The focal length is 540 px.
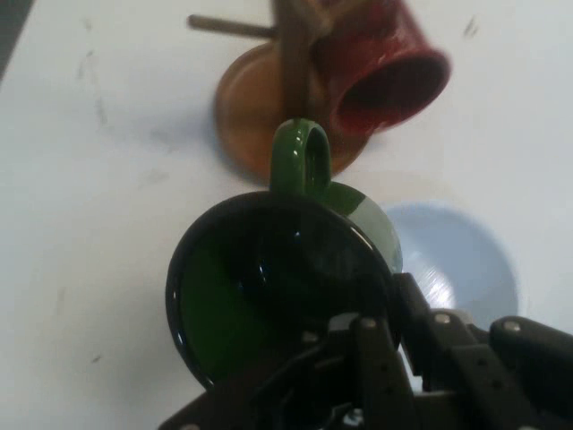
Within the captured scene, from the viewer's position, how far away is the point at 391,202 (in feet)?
1.57

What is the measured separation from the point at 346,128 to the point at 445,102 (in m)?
0.14

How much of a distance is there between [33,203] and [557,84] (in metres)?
0.49

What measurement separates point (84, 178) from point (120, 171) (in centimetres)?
3.2

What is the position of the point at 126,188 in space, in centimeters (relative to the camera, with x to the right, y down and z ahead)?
(-14.5, -2.3, 49.0)

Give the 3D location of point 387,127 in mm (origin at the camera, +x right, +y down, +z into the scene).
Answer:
(79, -69, 431)

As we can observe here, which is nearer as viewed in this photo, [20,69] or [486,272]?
[486,272]

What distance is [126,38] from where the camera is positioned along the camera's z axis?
0.53 meters

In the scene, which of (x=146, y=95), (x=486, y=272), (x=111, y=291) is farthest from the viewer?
(x=146, y=95)

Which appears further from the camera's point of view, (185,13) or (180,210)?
(185,13)

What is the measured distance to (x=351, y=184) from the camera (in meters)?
0.48

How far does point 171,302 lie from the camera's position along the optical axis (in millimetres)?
203

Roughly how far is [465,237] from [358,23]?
0.18m

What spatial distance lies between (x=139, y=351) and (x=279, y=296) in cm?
26.0

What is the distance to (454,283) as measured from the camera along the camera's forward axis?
0.44 metres

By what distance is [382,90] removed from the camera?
434mm

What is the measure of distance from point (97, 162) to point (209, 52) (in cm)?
15.0

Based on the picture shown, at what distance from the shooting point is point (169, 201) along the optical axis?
48.6cm

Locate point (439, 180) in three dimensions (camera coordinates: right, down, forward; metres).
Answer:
(0.135, -0.030, 0.485)

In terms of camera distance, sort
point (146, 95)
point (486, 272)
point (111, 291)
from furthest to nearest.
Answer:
point (146, 95) > point (111, 291) > point (486, 272)

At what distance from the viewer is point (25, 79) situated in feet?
1.71

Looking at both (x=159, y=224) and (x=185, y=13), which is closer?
(x=159, y=224)

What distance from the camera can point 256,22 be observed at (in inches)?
21.09
